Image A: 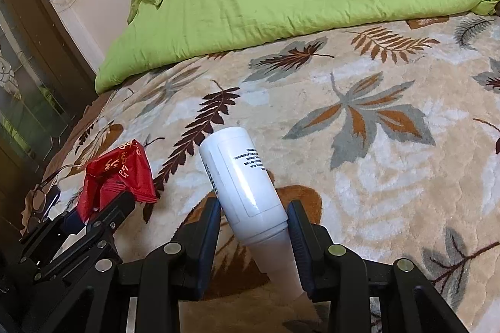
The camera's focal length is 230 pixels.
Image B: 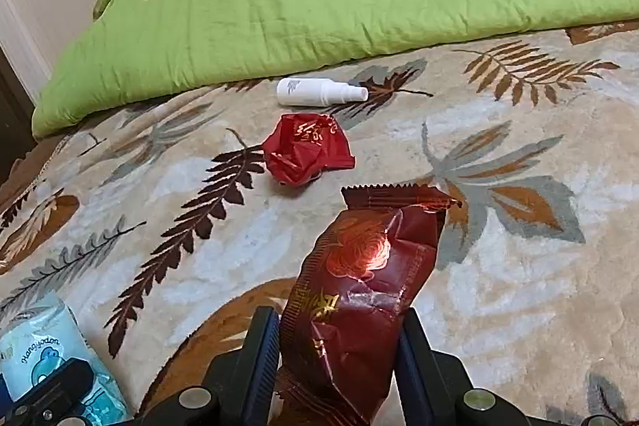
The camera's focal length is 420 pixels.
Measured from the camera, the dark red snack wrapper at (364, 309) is 107 mm away.
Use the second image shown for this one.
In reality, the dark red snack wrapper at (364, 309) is 32 mm wide.
